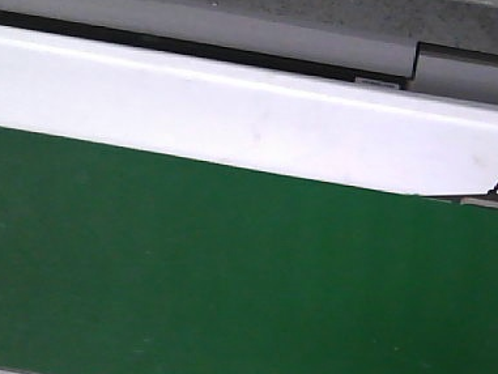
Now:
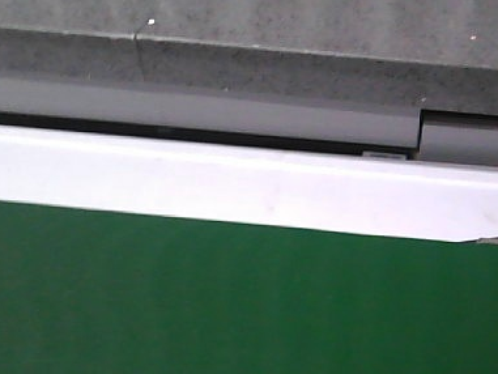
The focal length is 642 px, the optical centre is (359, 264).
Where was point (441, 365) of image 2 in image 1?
[413, 329]
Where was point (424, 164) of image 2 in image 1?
[417, 96]
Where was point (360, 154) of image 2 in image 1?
[352, 81]
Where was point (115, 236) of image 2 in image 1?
[97, 171]
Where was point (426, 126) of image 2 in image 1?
[422, 57]
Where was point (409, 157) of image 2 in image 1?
[403, 87]
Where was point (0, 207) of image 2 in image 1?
out of view
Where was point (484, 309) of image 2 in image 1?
[460, 273]
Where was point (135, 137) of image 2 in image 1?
[118, 45]
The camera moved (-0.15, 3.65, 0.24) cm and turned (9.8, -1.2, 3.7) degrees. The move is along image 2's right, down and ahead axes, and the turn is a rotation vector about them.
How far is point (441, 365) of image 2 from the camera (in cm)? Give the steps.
In image 1: (413, 329)
Lens distortion: small
Corrected for the turn = (413, 329) rotated by (-9.8, 1.2, -3.7) degrees = (436, 439)
Parallax in y = 439 - 365 = 74 px
Pixels from centre = 439 - 264 = 175 px
Depth = (focal length * move down - pixels from centre * move ahead) / parallax = (642 * 3.65 - 175 * 0.24) / 74 = (2343.3 - 42) / 74 = 2301.3 / 74 = 31.1 cm
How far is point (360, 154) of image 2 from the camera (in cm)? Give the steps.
In image 1: (352, 81)
Lens distortion: small
Corrected for the turn = (352, 81) rotated by (-9.8, 1.2, -3.7) degrees = (358, 196)
Parallax in y = 196 - 154 = 42 px
Pixels from centre = 196 - 264 = -68 px
Depth = (focal length * move down - pixels from centre * move ahead) / parallax = (642 * 3.65 - (-68) * 0.24) / 42 = (2343.3 - (-16.32)) / 42 = 2359.62 / 42 = 56.2 cm
